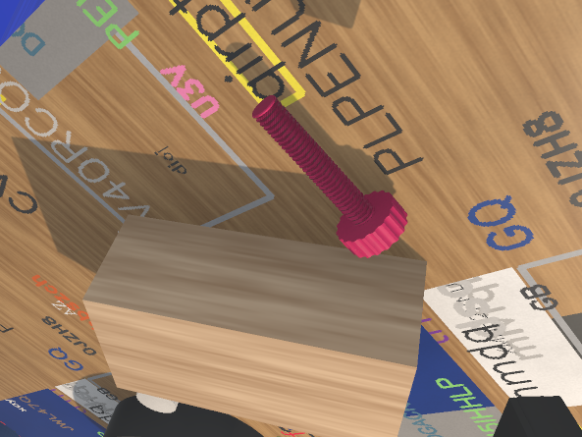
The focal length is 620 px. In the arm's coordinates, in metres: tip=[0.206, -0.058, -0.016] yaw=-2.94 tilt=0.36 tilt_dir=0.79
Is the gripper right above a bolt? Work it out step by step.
Bolt: pixel (363, 215)
Spot straight below the gripper: (317, 164)
Error right in the image ≈ 0.016 m
Error up in the image ≈ -0.004 m
Image right, in the arm's axes = (cos(yaw), sin(yaw)) = (cos(-2.94), sin(-2.94)) = (-0.980, -0.200)
Image up, in the arm's axes = (-sin(yaw), cos(yaw)) = (0.200, -0.980)
Move = error right * image right + error up * image up = 0.016 * (-0.980, -0.200) + (-0.004) * (0.200, -0.980) = (-0.016, 0.001) m
Target = tip + move = (0.206, -0.058) + (-0.016, 0.001) = (0.190, -0.057) m
Distance to move = sqrt((-0.016)^2 + 0.001^2) = 0.016 m
Lined up (within 0.02 m)? 0.016 < 0.02, so yes
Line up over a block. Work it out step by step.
Block: pixel (261, 327)
Spot straight below the gripper: (317, 164)
Error right in the image ≈ -0.006 m
Error up in the image ≈ -0.034 m
Image right, in the arm's axes = (cos(yaw), sin(yaw)) = (cos(-2.94), sin(-2.94)) = (-0.980, -0.200)
Image up, in the arm's axes = (-sin(yaw), cos(yaw)) = (0.200, -0.980)
Move = error right * image right + error up * image up = -0.006 * (-0.980, -0.200) + (-0.034) * (0.200, -0.980) = (-0.001, 0.035) m
Target = tip + move = (0.206, -0.058) + (-0.001, 0.035) = (0.205, -0.023) m
Distance to move = sqrt((-0.001)^2 + 0.035^2) = 0.035 m
Lined up already (within 0.02 m)? 0.035 >= 0.02, so no
